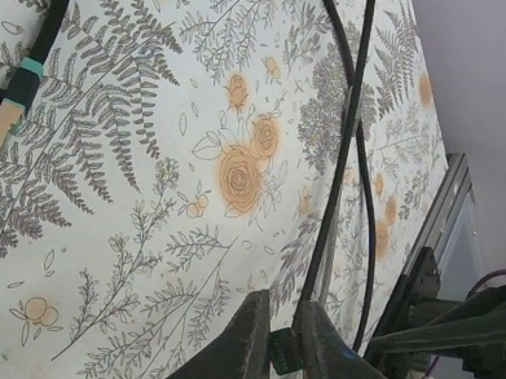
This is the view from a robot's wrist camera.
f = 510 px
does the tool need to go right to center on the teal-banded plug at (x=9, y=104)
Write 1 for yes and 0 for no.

0

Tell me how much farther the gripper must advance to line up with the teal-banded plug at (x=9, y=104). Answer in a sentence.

Projected onto the approach axis, the distance from the fingertips to the teal-banded plug at (x=9, y=104) comes to 8.7 cm.

